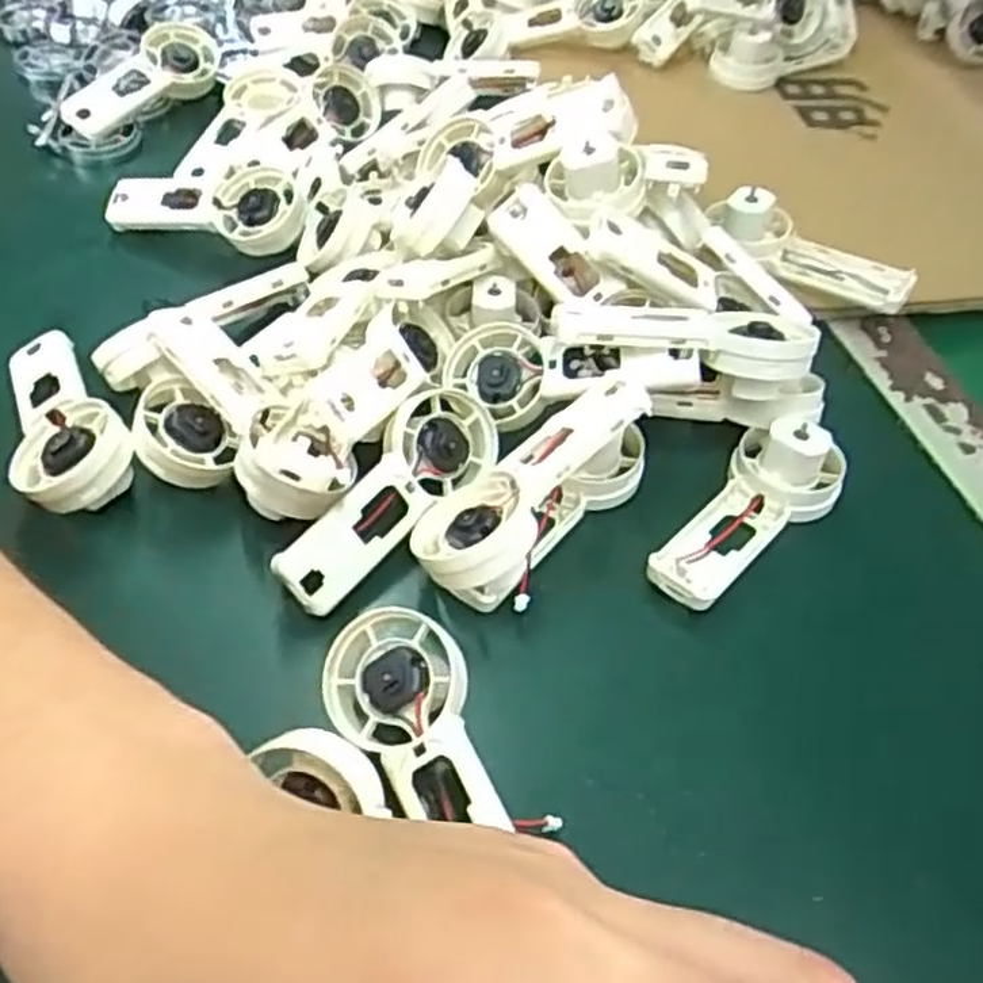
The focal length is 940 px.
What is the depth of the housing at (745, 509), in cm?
32.6
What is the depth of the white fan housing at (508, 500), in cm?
31.2
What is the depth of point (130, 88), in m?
0.493
